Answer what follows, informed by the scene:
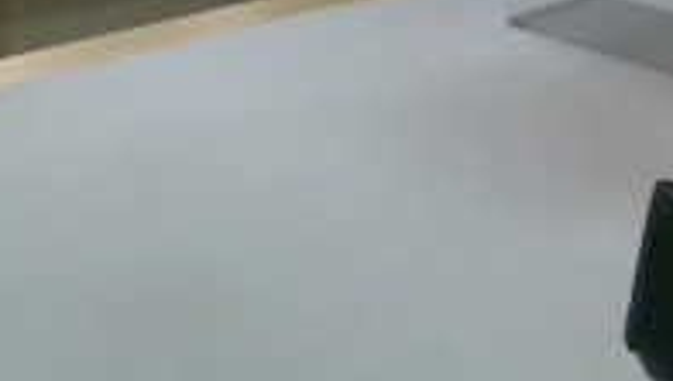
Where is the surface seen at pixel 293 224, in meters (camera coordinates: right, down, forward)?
(-0.019, 0.014, 0.305)

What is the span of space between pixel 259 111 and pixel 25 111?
0.414 feet

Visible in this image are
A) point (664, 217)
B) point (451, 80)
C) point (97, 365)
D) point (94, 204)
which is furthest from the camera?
point (451, 80)

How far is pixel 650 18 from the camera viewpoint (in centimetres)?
45.5

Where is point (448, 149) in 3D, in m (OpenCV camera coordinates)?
(0.050, -0.020, 0.362)

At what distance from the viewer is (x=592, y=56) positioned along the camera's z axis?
0.459m

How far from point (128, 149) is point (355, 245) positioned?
0.418 ft

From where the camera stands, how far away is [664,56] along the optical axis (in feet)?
1.458

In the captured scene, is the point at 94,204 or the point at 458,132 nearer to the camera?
the point at 94,204

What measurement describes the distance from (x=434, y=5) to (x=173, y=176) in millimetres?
275

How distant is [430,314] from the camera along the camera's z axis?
0.264m

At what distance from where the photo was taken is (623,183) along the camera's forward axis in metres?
0.341

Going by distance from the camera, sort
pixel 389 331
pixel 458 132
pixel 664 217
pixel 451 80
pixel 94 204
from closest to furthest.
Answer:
pixel 664 217 → pixel 389 331 → pixel 94 204 → pixel 458 132 → pixel 451 80

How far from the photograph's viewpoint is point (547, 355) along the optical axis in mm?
251

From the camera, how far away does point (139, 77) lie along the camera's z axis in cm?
42.0

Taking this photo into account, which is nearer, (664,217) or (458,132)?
(664,217)

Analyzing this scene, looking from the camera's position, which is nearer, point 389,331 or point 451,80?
point 389,331

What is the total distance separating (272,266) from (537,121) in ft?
0.564

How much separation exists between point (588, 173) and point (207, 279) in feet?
0.579

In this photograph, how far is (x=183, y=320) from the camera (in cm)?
25.4

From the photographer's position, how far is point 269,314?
0.852 feet

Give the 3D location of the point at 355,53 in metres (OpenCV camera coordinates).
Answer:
(0.009, -0.083, 0.456)

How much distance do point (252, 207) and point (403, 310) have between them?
0.269ft
